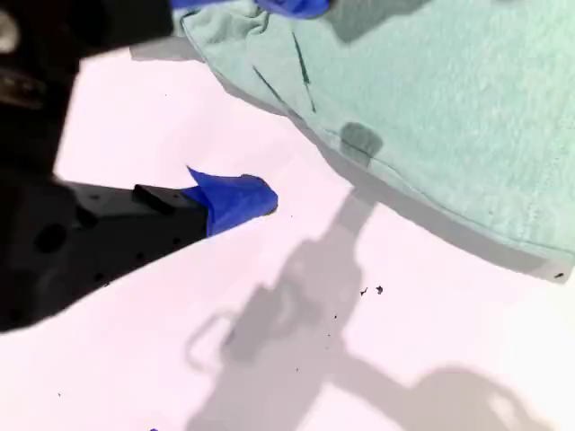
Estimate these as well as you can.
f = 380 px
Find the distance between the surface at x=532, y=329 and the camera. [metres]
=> Depth: 0.128 metres.
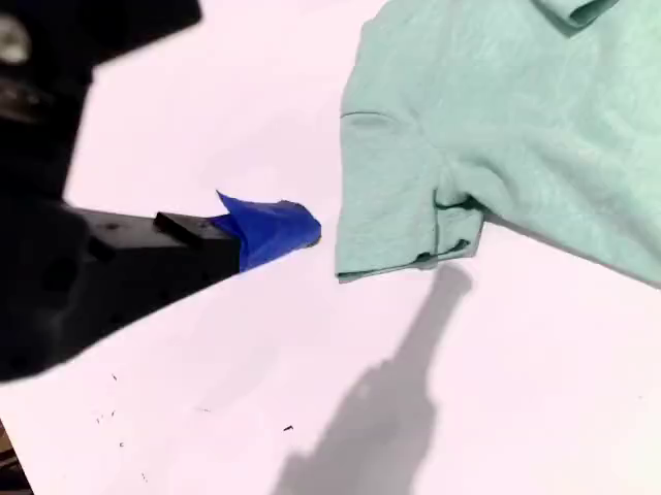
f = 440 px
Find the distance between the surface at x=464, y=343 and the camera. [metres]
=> Depth: 0.158 metres.
